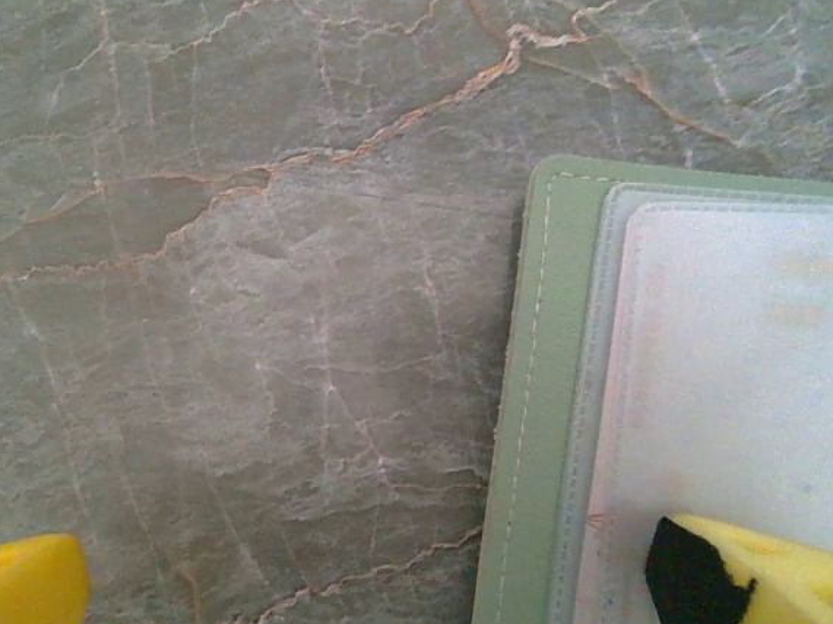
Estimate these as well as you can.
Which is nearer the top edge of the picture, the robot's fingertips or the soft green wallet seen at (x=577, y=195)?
the soft green wallet seen at (x=577, y=195)
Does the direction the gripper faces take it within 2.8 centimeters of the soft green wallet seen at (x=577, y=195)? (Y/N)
N
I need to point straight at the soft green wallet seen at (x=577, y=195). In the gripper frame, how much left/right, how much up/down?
39 millimeters right, 50 millimeters up
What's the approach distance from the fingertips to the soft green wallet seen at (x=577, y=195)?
37 millimeters
